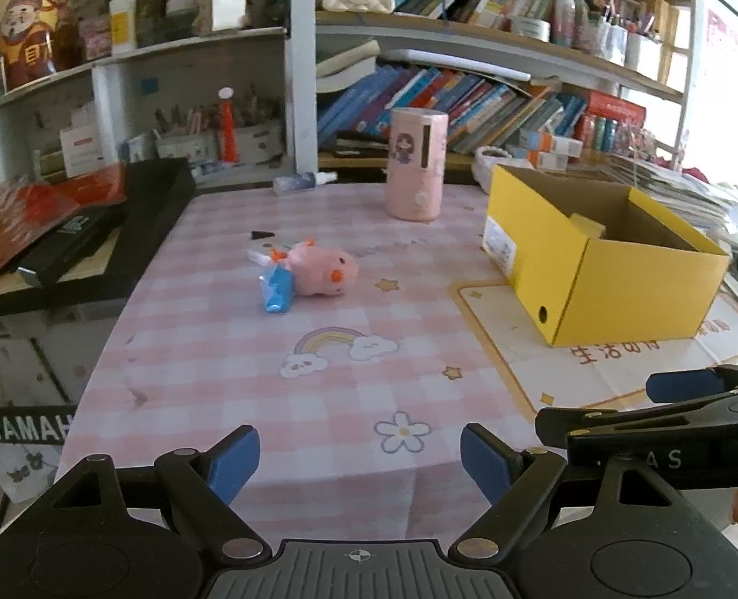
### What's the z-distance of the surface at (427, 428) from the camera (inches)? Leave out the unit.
11.0

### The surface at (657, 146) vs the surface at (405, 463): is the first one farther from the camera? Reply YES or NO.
YES

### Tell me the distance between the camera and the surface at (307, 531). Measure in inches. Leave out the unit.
9.8

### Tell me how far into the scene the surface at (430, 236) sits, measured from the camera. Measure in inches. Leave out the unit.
21.6

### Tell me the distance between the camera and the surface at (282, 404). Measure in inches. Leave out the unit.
11.6

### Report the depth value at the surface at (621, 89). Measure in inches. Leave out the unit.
37.0

